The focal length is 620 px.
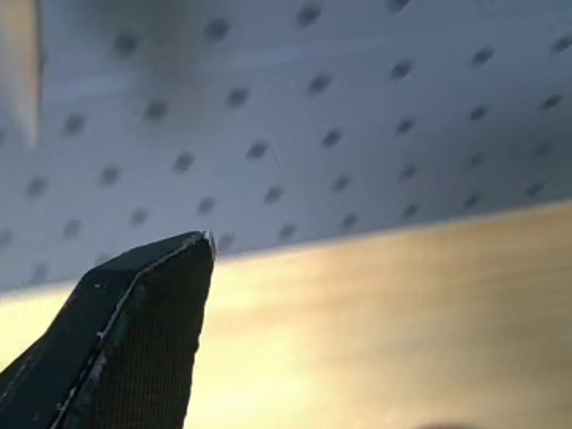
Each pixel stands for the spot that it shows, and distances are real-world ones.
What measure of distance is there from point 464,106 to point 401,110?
0.87 inches

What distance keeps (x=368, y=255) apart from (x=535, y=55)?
10.4 cm

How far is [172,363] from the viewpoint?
0.281 feet

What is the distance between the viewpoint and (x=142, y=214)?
9.67 inches

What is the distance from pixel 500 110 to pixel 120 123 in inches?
5.04

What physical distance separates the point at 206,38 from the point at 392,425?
14.3cm

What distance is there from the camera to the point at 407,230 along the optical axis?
0.258 meters

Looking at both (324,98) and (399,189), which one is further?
(399,189)

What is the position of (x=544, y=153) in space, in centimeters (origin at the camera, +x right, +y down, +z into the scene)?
(10.1, -2.4, 23.1)

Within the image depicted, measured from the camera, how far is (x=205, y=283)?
10.1 cm

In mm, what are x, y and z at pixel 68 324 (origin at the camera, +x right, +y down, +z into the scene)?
(-24, 12, 72)

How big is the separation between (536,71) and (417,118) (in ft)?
0.142

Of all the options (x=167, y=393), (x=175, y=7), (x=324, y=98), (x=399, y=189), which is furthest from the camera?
(x=399, y=189)

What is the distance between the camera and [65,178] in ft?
0.731

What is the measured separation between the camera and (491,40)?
185 mm

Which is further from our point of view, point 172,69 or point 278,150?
point 278,150

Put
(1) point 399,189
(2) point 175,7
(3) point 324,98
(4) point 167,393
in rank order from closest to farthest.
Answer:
(4) point 167,393 < (2) point 175,7 < (3) point 324,98 < (1) point 399,189

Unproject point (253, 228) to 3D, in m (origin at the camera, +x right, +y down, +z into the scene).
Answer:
(-0.013, 0.006, 0.259)

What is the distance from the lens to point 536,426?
20.4 cm

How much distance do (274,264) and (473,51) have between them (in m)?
0.119

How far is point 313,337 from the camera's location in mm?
240

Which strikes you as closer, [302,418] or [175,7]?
[175,7]

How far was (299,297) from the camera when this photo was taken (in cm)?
24.9
